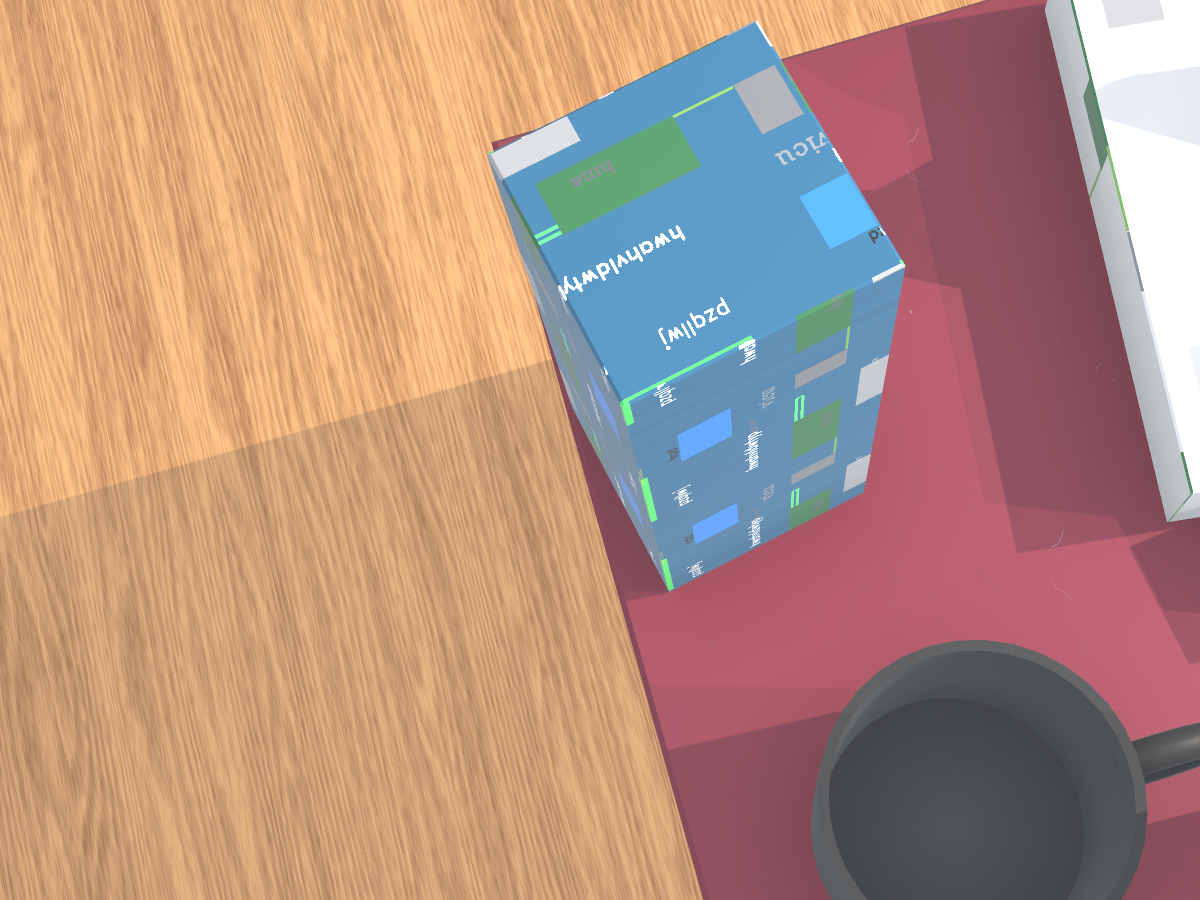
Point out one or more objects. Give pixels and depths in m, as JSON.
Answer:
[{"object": "box", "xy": [709, 298], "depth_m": 0.428}]

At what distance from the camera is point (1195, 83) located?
611 mm

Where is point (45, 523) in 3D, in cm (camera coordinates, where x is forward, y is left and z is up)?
(145.6, 43.5, -5.8)

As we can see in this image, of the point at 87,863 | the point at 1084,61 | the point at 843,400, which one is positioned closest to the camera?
the point at 843,400

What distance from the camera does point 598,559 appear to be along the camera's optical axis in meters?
1.408

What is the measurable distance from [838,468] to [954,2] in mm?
1034

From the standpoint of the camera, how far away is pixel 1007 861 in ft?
1.899

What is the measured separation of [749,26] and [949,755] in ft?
0.839

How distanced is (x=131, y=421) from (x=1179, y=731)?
1102 mm

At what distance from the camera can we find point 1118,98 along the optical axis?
61.2 centimetres

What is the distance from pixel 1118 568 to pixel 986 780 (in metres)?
0.083

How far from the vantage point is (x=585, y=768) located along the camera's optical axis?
4.478ft

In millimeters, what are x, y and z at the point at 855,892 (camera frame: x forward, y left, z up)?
(497, -68, -118)

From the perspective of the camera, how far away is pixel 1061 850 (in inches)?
22.77

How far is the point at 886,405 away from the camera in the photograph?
0.628 m

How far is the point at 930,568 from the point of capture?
611mm

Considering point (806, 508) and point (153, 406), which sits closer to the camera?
point (806, 508)

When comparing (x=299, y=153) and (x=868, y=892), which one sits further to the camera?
(x=299, y=153)
